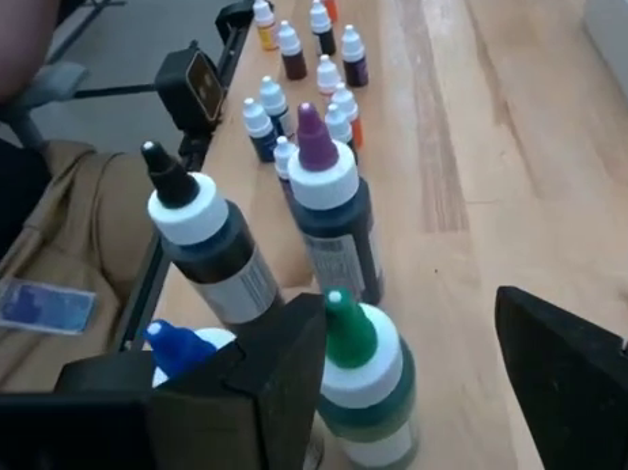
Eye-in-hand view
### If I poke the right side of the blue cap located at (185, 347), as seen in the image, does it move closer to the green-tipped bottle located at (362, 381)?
No

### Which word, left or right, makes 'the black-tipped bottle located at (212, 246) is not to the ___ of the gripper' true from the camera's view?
Right

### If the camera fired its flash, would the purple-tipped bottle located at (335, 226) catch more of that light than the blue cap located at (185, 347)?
No

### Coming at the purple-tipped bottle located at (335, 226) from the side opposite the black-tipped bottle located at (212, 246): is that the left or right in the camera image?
Right

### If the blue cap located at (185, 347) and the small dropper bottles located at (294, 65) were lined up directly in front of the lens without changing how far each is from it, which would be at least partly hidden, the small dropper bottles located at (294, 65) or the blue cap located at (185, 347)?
The small dropper bottles

